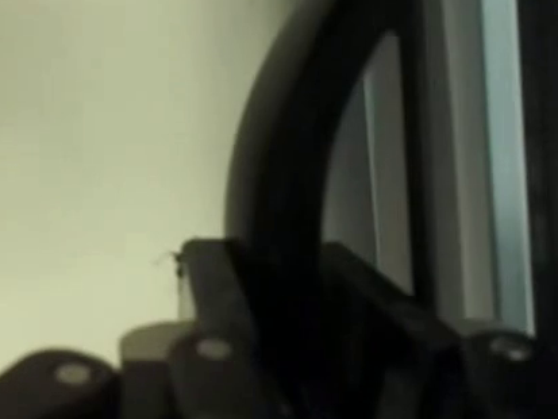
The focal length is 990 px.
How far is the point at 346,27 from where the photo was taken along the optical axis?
160 mm

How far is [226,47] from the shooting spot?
0.311 meters

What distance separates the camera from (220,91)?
311 mm

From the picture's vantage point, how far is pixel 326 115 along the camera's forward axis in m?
0.159

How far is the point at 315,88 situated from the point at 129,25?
0.143 meters

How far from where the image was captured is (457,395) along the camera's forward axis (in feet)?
0.402

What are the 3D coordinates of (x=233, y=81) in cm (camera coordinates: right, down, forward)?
(-1.5, -4.0, 31.4)

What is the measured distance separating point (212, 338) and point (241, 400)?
19mm

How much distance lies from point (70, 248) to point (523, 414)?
7.34 inches

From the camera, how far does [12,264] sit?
0.872 ft

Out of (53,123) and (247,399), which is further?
(53,123)

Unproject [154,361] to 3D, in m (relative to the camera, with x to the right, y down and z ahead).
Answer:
(-0.017, 0.020, 0.132)

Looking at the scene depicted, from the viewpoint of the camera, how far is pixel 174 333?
13.9 centimetres

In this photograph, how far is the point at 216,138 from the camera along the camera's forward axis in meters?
0.311

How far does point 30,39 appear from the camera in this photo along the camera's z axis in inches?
10.46

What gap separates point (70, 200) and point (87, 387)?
6.59 inches

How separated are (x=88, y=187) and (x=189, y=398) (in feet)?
0.569

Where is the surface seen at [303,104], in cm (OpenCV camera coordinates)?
(0.3, -1.6, 15.7)

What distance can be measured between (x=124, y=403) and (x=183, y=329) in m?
0.023
